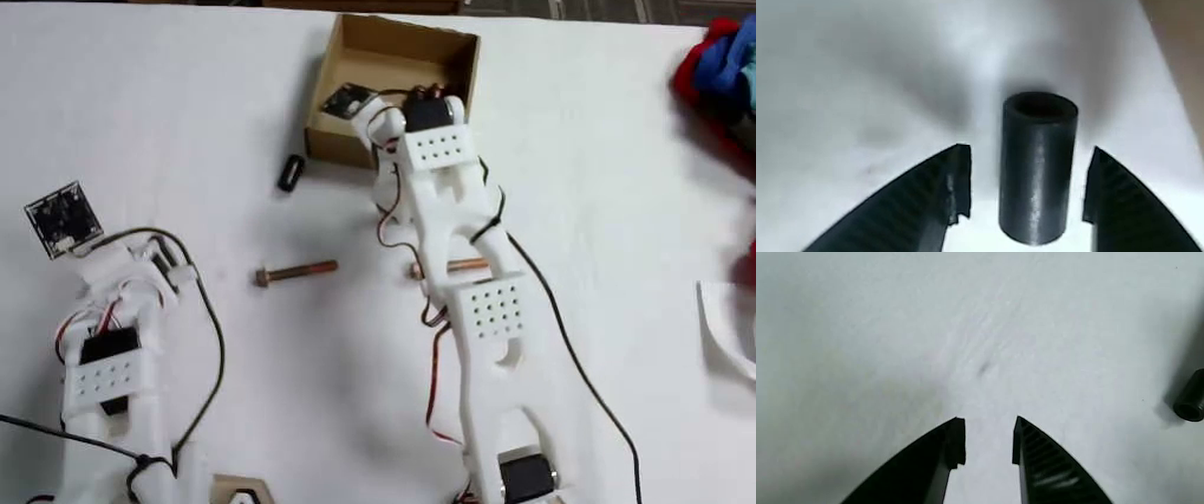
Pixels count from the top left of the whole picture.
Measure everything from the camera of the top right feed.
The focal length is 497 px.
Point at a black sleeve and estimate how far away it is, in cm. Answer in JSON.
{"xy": [1038, 159], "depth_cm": 10.9}
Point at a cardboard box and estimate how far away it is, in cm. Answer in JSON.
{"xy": [1169, 15], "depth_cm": 9.4}
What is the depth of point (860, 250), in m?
0.093
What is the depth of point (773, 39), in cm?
11.5
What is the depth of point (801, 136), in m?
0.125
